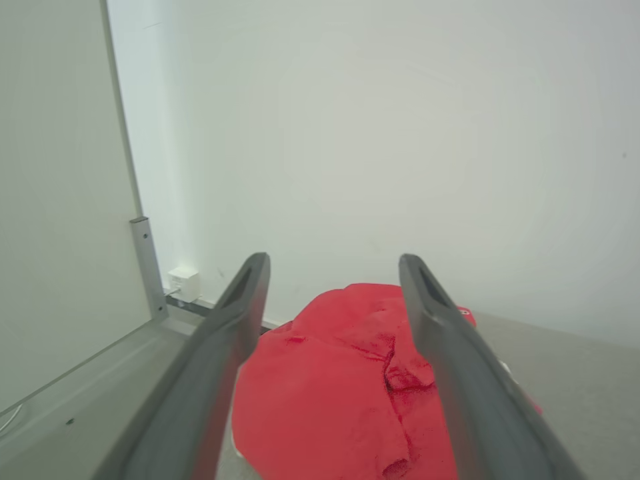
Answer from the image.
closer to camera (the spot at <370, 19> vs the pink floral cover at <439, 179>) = No pink floral cover in view
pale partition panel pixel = <1, 200>
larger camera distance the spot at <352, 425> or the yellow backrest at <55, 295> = Not found
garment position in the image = <335, 387>
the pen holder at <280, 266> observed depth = Not in this picture
